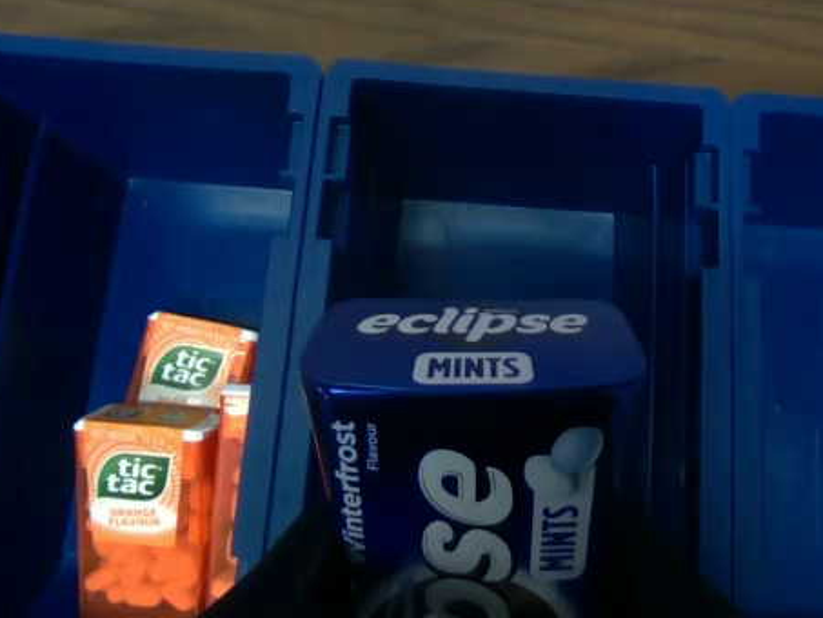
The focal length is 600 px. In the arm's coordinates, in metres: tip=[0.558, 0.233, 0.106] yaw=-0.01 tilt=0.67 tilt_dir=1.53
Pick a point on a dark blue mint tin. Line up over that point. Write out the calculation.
Dark blue mint tin: at (467, 438)
Spot straight below the gripper: (494, 479)
Offset right in the picture ≈ -0.004 m
Offset up in the picture ≈ 0.009 m
Picture right, in the arm's axes = (cos(yaw), sin(yaw)) = (cos(-0.01), sin(-0.01)) = (1.000, -0.010)
Picture up, in the arm's axes = (-sin(yaw), cos(yaw)) = (0.010, 1.000)
Move = offset right × picture right + offset up × picture up = -0.004 × (1.000, -0.010) + 0.009 × (0.010, 1.000) = (-0.004, 0.009) m
Target = tip + move = (0.558, 0.233) + (-0.004, 0.009) = (0.554, 0.242) m
Distance to move = √((-0.004)² + 0.009²) = 0.010 m
Lined up to begin with (within 0.02 m)? 0.010 < 0.02, so yes
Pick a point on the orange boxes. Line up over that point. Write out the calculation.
Orange boxes: at (160, 455)
Spot straight below the gripper: (494, 479)
Offset right in the picture ≈ -0.093 m
Offset up in the picture ≈ -0.004 m
Picture right, in the arm's axes = (cos(yaw), sin(yaw)) = (cos(-0.01), sin(-0.01)) = (1.000, -0.010)
Picture up, in the arm's axes = (-sin(yaw), cos(yaw)) = (0.010, 1.000)
Move = offset right × picture right + offset up × picture up = -0.093 × (1.000, -0.010) + (-0.004) × (0.010, 1.000) = (-0.093, -0.003) m
Target = tip + move = (0.558, 0.233) + (-0.093, -0.003) = (0.465, 0.230) m
Distance to move = √((-0.093)² + (-0.003)²) = 0.093 m
Lined up to begin with (within 0.02 m)? 0.093 ≥ 0.02, so no
